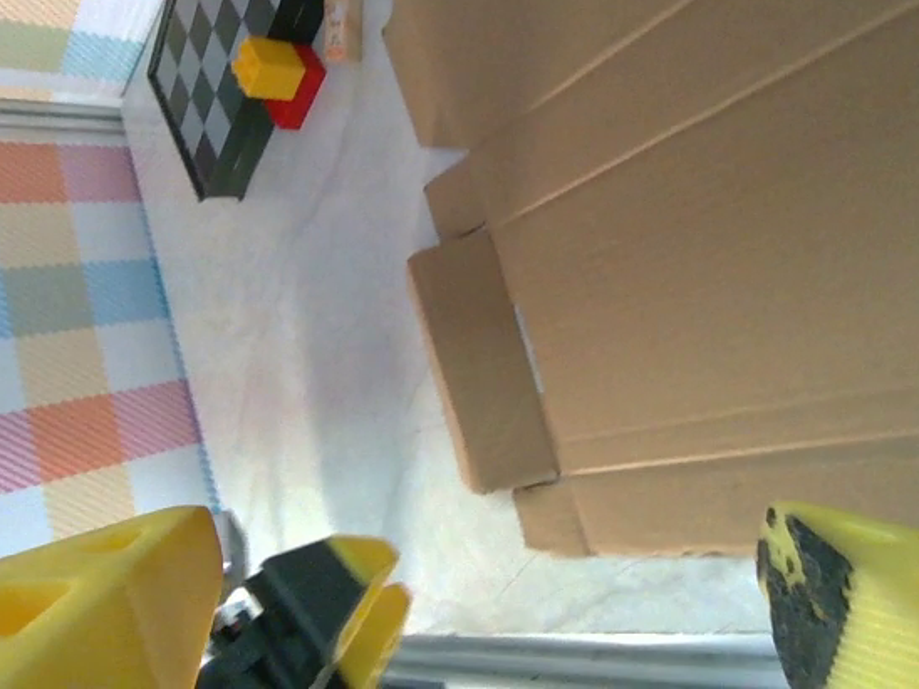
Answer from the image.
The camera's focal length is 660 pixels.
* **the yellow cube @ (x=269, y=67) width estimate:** 0.05m.
